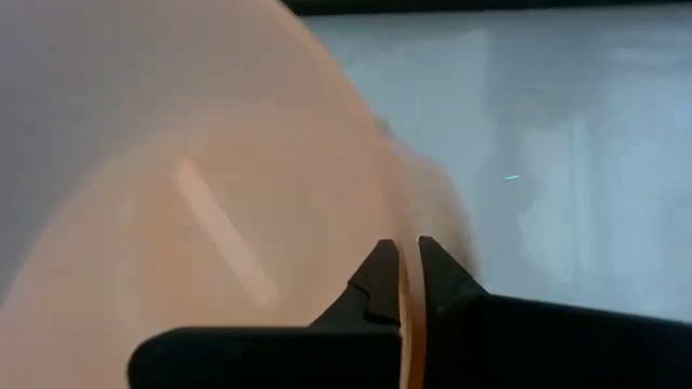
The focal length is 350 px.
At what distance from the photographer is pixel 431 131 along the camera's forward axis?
0.797 feet

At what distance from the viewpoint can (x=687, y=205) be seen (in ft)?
0.604

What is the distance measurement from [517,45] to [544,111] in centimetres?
6.2

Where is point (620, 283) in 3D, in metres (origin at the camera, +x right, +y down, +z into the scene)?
(0.140, 0.045, 0.177)

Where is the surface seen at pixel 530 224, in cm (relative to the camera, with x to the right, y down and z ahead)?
(10.6, 1.6, 20.1)

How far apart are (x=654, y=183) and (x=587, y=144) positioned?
0.129ft

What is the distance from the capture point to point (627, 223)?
0.188m

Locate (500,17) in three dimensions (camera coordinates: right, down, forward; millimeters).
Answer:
(119, -138, 268)

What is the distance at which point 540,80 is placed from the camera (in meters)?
0.239

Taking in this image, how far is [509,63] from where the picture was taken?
25.1 centimetres

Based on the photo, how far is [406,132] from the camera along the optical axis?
0.248 metres

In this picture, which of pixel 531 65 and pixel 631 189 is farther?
pixel 531 65

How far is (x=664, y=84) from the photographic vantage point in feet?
0.708

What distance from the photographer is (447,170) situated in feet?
0.745

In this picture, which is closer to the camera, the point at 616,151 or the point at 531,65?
the point at 616,151

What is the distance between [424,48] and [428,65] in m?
0.019

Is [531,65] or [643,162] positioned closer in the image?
[643,162]

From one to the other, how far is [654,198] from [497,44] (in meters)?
0.146

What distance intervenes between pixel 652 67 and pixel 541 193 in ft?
0.380

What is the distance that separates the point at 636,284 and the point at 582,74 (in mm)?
140

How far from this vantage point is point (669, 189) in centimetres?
19.0
